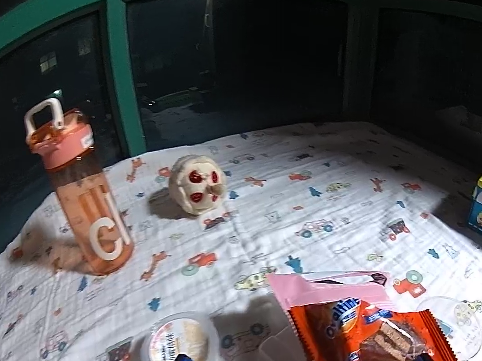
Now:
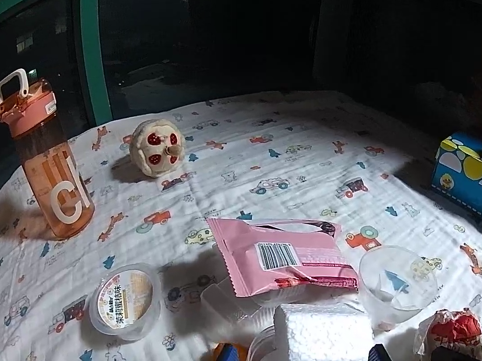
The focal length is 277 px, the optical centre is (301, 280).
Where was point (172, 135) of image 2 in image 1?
[213, 173]
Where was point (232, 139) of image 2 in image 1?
[271, 176]
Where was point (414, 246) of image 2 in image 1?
[456, 289]
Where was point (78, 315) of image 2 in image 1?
[124, 357]
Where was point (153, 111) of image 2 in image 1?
[188, 142]
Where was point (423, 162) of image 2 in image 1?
[457, 197]
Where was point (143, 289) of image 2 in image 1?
[198, 338]
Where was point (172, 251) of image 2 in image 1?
[222, 296]
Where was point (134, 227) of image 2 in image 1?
[178, 268]
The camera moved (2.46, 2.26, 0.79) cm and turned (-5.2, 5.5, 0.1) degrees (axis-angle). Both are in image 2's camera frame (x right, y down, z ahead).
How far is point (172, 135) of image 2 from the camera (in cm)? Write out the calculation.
Same point in image 1: (213, 173)
Lens distortion: too large to triangulate
Estimated depth ≈ 31.9 cm
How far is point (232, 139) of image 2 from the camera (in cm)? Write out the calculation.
Same point in image 1: (271, 176)
Lens distortion: too large to triangulate
Estimated depth ≈ 43.0 cm
